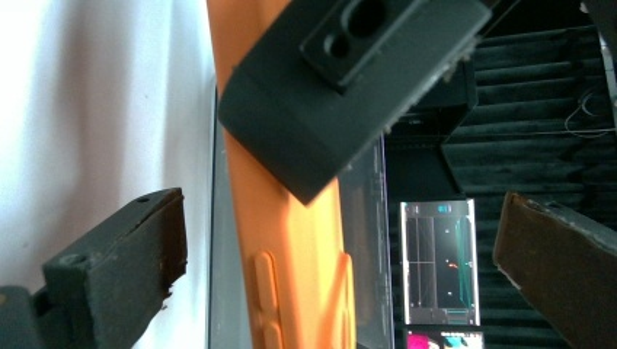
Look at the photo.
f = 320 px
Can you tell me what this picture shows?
A close-up from a gripper camera shows a long orange object with a black piece across it, dark gripper parts at the edges, a pale surface on the left, and a dark background with lit screens on the right.

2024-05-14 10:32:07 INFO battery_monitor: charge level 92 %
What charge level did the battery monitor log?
92 %

How much distance separates the camera from the spot at (291, 277)?
6.3 centimeters.

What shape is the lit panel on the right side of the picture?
Rectangular

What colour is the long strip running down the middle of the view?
Orange

